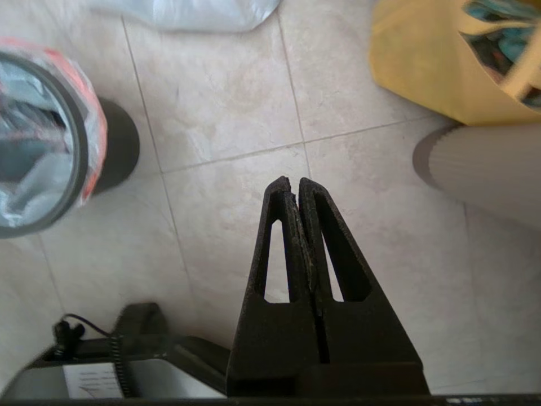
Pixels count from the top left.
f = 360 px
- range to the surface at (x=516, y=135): 44.2 centimetres
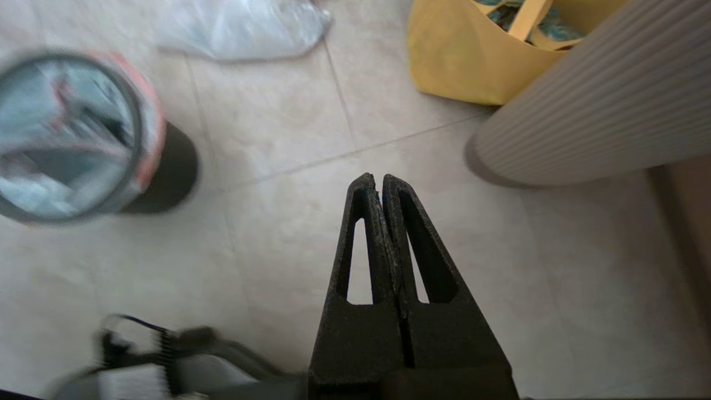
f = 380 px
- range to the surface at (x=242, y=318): 77.5 centimetres
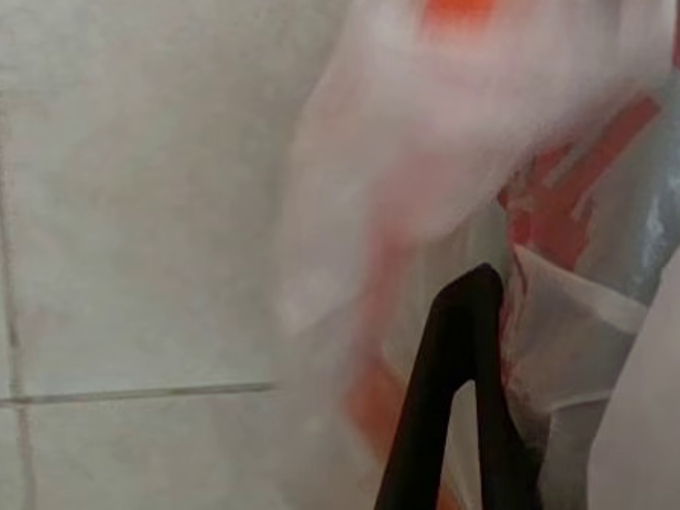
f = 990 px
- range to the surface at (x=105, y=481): 36.7 centimetres
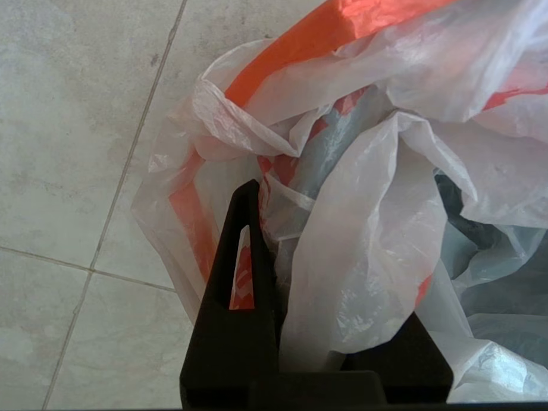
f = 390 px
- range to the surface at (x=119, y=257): 35.3 centimetres
